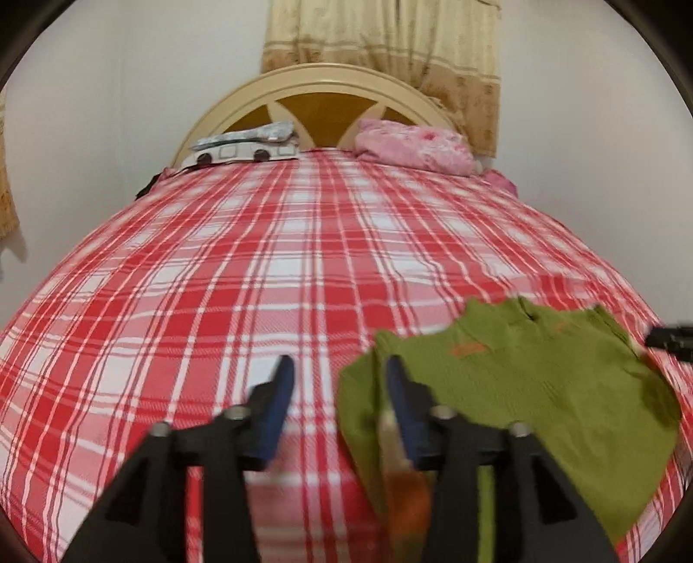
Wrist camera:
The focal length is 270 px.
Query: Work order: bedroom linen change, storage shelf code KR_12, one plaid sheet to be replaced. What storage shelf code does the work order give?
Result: KR_12
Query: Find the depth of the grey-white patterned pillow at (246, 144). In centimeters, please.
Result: The photo places the grey-white patterned pillow at (246, 144) at a depth of 104.7 centimeters.
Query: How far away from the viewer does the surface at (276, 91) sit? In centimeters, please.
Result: From the lens, the surface at (276, 91) is about 112.9 centimeters away.
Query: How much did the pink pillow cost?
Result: The photo doesn't show what the pillow cost, so I can't tell.
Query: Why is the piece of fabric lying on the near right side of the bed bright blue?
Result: It isn't blue; the fabric lying there is green.
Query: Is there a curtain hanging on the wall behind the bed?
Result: Yes, a patterned curtain hangs there.
